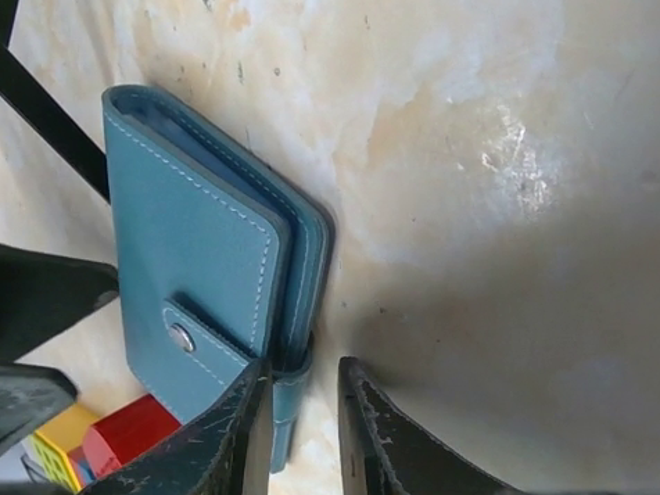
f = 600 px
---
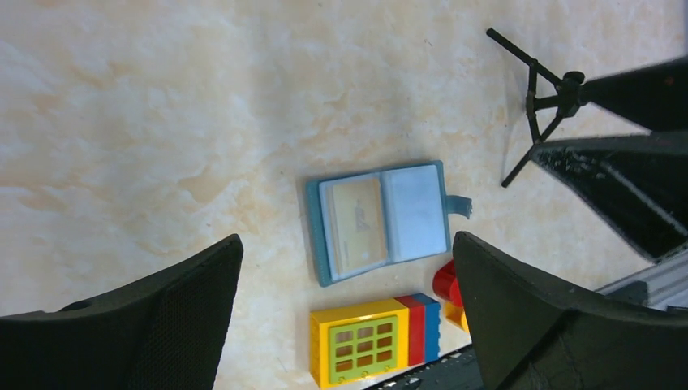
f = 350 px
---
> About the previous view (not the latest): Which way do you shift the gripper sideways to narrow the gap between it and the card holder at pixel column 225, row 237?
left
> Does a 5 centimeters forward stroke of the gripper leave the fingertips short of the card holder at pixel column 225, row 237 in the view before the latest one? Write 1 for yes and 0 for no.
0
